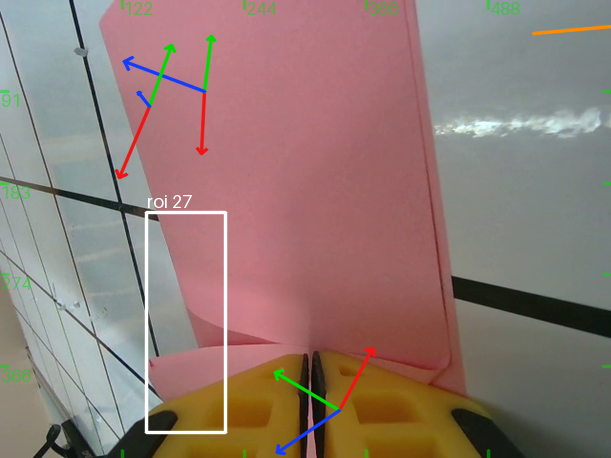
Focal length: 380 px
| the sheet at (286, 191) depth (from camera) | 8.4 centimetres. |
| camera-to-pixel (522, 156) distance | 5.1 centimetres. |
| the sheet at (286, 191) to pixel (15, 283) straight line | 52.9 centimetres. |
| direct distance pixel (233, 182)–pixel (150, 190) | 4.8 centimetres. |
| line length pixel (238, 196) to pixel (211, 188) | 1.2 centimetres. |
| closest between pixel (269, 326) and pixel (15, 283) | Pixel (269, 326). |
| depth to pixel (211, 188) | 10.4 centimetres. |
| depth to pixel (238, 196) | 9.7 centimetres. |
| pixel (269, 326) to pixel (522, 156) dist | 7.6 centimetres. |
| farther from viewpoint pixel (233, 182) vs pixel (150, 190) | Pixel (150, 190). |
